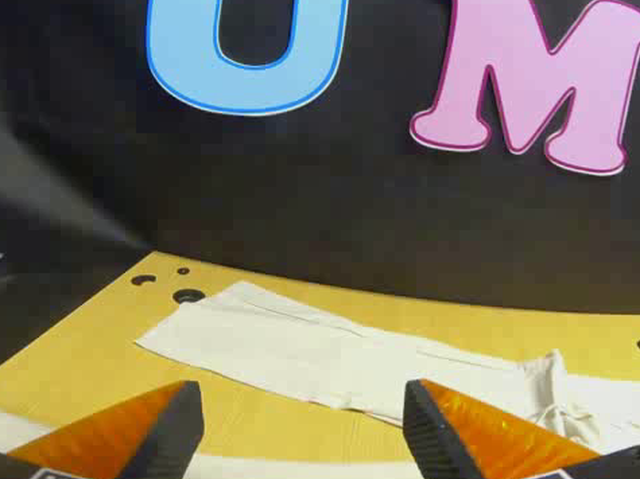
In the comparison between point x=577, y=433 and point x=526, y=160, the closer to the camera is point x=577, y=433.
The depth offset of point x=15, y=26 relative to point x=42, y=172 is -154 mm.
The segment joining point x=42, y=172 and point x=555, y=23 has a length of 879 mm.
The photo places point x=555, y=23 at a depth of 419 mm.
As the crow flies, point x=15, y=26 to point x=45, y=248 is 490 mm.
